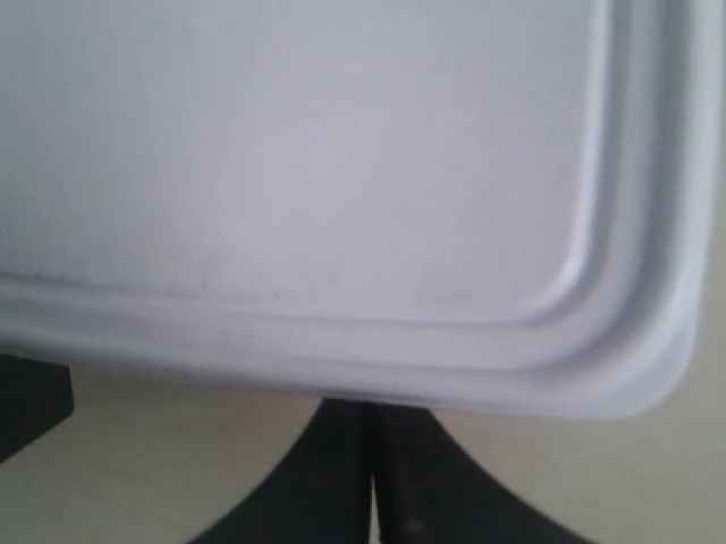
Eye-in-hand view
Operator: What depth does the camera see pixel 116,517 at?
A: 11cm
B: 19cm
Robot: B
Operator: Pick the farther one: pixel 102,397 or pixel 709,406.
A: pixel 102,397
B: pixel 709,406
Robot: A
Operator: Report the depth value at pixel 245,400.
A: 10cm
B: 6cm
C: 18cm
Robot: C
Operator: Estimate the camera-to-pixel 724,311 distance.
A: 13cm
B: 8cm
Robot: A
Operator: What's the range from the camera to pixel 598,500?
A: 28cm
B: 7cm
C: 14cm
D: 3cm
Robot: C
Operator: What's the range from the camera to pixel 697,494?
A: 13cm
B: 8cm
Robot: A
